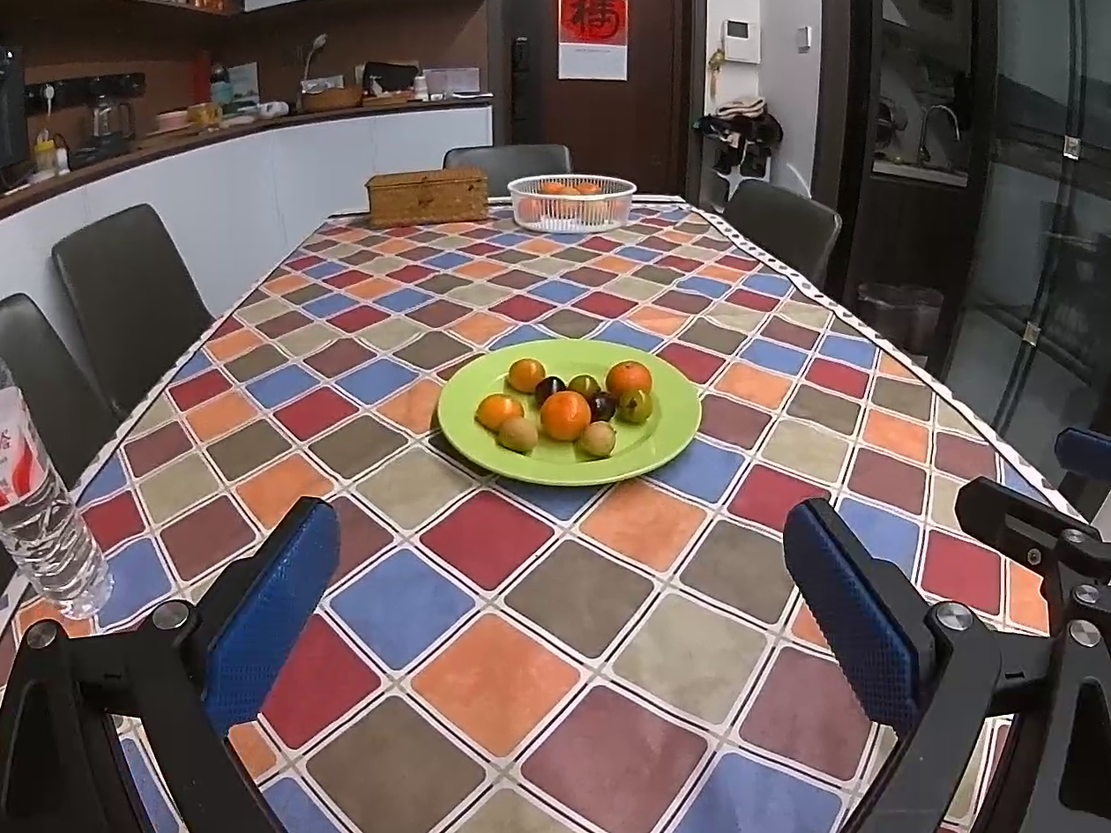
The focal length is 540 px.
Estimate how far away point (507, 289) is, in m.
0.746
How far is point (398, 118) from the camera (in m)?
1.925
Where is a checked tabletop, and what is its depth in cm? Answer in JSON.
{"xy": [480, 675], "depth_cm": 24.7}
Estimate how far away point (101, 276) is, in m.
0.798
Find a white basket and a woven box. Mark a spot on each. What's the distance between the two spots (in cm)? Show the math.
White basket: pixel (570, 204), depth: about 100.1 cm
Woven box: pixel (428, 197), depth: about 107.4 cm
Gap across the image: about 29.7 cm
Depth gap = 107.4 - 100.1 = 7.3 cm
Straight-line distance = sqrt(gap across the image^2 + depth gap^2) = sqrt(29.7^2 + 7.3^2) = 30.6 cm
